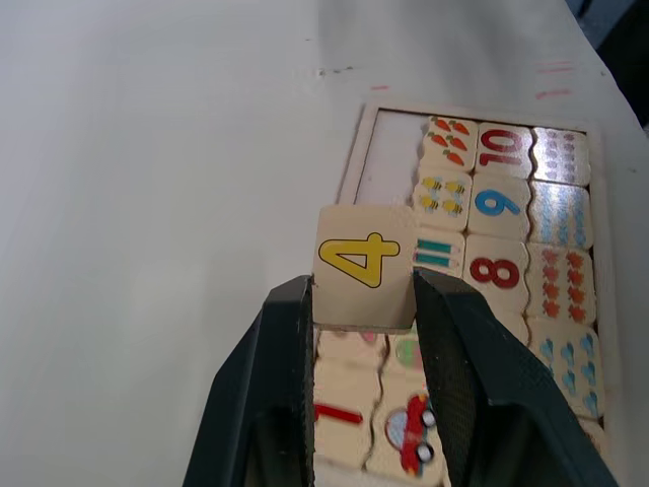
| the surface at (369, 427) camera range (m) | 0.163 |
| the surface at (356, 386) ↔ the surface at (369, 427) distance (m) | 0.017 |
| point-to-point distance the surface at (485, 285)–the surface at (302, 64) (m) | 0.193 |
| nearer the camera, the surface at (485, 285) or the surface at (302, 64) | surface at (485, 285) |
